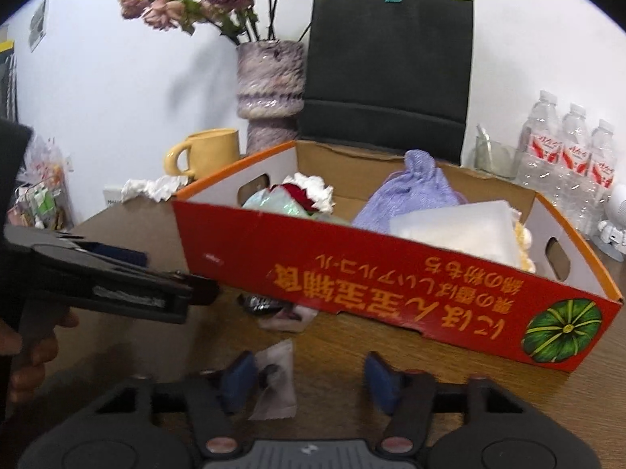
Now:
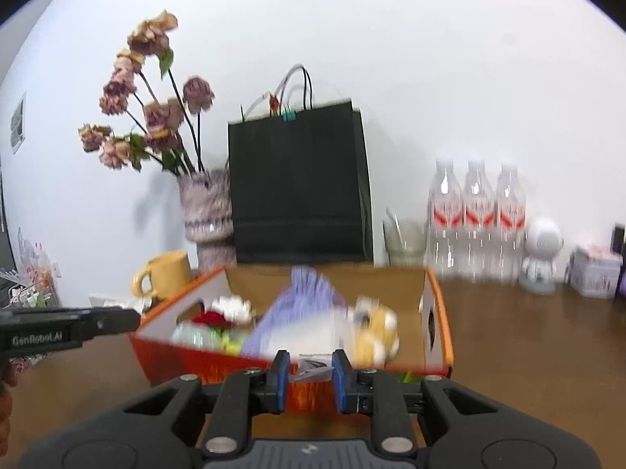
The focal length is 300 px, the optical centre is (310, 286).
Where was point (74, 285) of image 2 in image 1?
[88, 180]
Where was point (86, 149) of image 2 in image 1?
[125, 15]
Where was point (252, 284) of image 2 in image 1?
[327, 167]
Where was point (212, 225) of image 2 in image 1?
[275, 101]
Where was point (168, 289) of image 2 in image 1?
[210, 169]
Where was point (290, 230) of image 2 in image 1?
[377, 117]
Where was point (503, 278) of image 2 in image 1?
[579, 232]
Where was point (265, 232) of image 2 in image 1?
[343, 115]
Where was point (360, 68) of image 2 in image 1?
out of view
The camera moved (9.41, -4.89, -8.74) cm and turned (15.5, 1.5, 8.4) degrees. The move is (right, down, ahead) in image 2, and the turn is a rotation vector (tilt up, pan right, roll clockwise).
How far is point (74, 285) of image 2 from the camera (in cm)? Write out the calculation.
Match in image 1: (88, 180)
Lens distortion: too large to triangulate
Estimated depth ≈ 115.3 cm
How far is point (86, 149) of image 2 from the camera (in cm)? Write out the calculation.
Match in image 1: (125, 15)
Lens distortion: too large to triangulate
Estimated depth ≈ 49.7 cm
